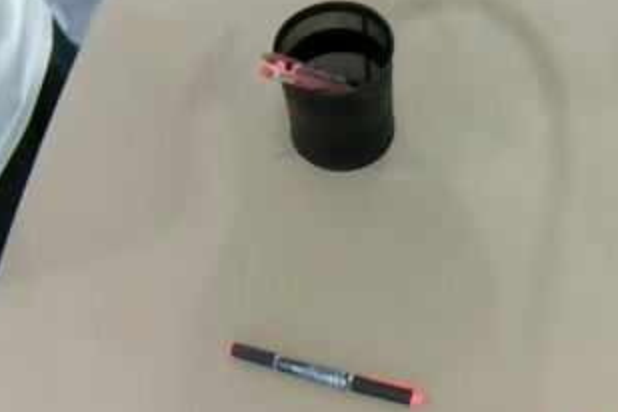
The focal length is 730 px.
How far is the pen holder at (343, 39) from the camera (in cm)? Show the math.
True size ≈ 12.4 cm
Opposite edges: (334, 3), (334, 169)
Apparent size = 169 − 3 = 166 px
Depth = focal length × true size / apparent size = 730 × 12.4 / 166 = 54.5 cm
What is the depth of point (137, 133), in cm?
57.7
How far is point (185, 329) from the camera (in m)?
0.508
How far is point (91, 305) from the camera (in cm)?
51.9
